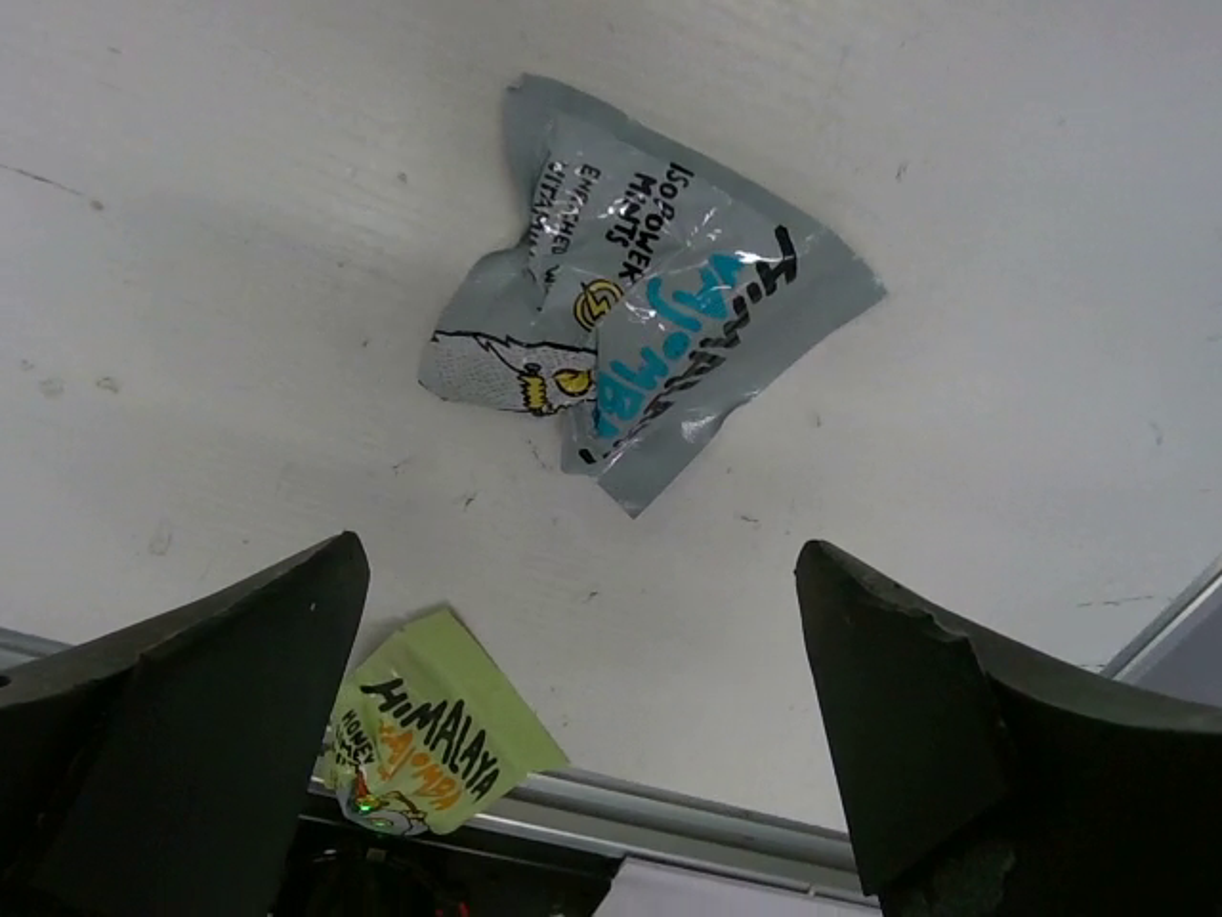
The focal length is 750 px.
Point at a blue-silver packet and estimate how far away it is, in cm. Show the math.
Position in the image: (663, 285)
Edge pixels: (560, 414), (714, 163)
Size in pixels = √((714 - 560)² + (414 - 163)²) = 294 px
True size ≈ 6.7 cm
Distance from the camera = focal length · true size / size in pixels = 750 · 6.7 / 294 = 17.1 cm
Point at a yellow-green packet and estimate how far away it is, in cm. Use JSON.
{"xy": [434, 736], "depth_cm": 25.2}
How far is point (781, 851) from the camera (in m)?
0.335
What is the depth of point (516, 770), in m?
0.279
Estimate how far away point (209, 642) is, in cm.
9.2
